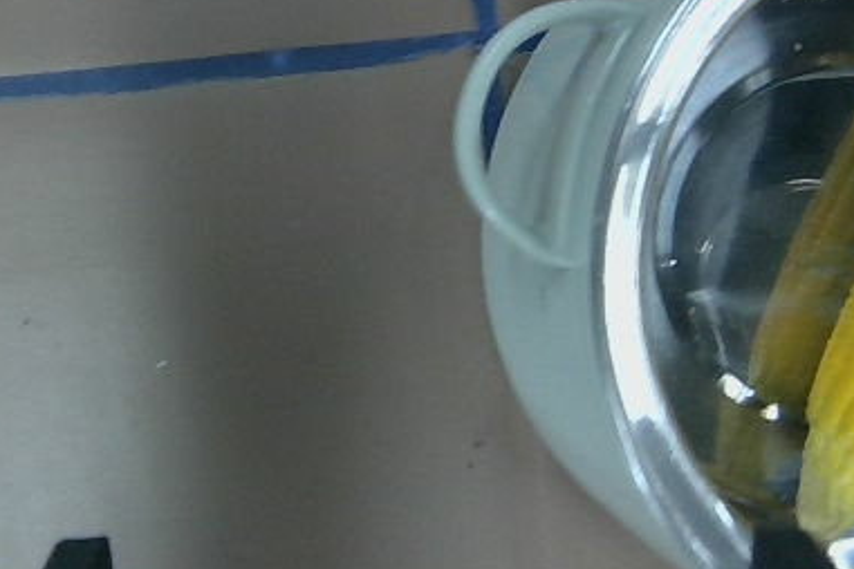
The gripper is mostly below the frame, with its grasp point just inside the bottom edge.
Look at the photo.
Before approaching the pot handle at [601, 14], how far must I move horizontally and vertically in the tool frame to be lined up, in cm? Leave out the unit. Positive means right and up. 5.4, 8.9
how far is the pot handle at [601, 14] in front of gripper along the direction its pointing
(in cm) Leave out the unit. 12.0
